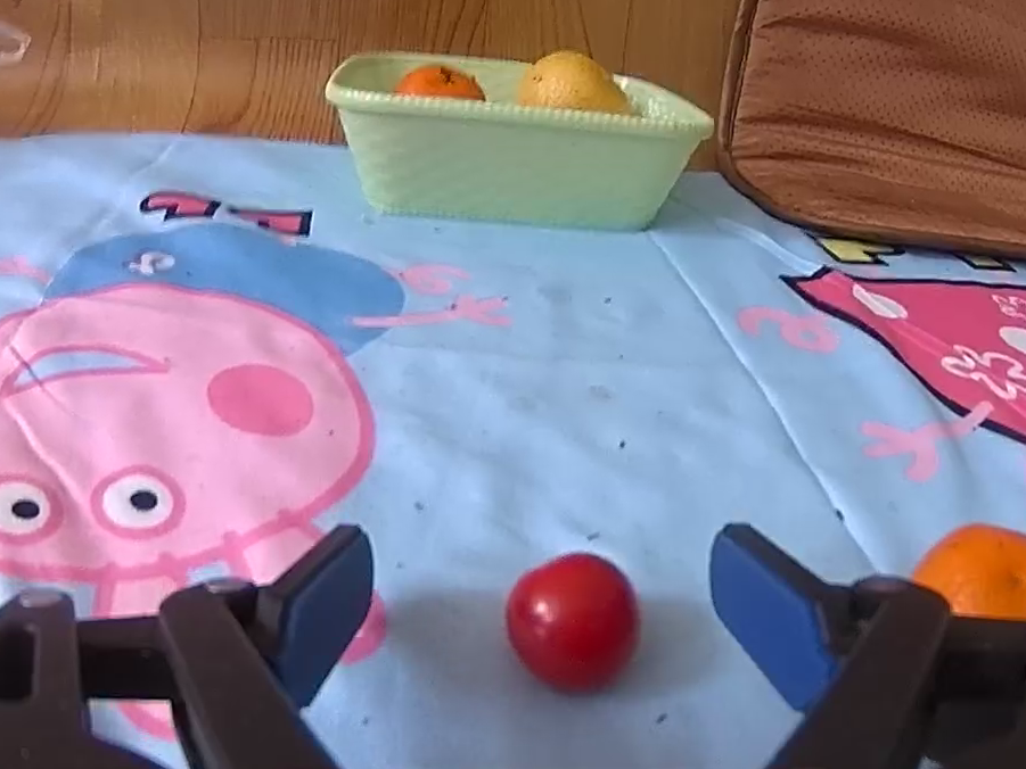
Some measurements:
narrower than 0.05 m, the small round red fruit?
yes

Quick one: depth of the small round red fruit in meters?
about 0.146 m

